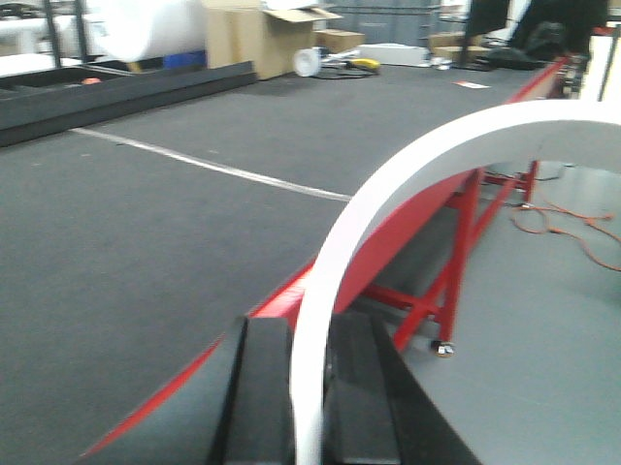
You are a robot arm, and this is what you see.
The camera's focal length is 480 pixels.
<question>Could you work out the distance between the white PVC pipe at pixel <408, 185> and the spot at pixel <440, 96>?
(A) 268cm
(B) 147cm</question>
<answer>(B)</answer>
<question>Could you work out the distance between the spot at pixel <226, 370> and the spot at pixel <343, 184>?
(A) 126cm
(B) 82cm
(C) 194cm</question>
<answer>(B)</answer>
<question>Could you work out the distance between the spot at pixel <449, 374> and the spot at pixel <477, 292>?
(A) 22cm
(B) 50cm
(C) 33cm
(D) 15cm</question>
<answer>(B)</answer>
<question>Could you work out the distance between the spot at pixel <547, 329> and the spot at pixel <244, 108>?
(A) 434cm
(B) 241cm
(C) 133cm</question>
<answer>(C)</answer>
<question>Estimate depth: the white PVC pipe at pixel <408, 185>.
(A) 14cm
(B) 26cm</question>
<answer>(A)</answer>
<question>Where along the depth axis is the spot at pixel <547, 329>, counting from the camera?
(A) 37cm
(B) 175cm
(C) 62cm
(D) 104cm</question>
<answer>(B)</answer>
